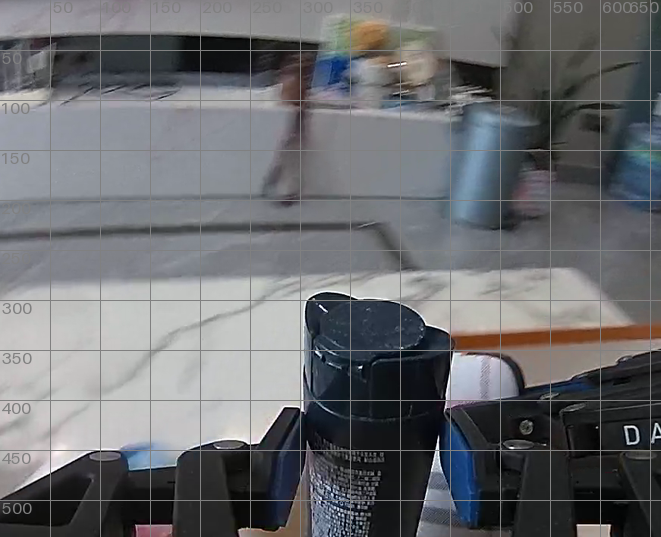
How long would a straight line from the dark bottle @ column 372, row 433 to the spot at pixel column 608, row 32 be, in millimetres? 2604
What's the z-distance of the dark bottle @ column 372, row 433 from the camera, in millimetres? 120
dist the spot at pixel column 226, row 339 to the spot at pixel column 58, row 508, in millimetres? 490
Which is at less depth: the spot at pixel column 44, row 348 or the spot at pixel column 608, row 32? spot at pixel column 44, row 348
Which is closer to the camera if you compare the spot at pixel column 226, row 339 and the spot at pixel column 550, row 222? spot at pixel column 226, row 339
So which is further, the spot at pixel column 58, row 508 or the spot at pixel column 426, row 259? spot at pixel column 426, row 259
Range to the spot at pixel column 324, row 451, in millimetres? 125
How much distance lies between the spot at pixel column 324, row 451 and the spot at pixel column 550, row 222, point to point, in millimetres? 2092
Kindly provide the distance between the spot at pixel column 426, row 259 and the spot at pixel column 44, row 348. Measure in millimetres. 1275
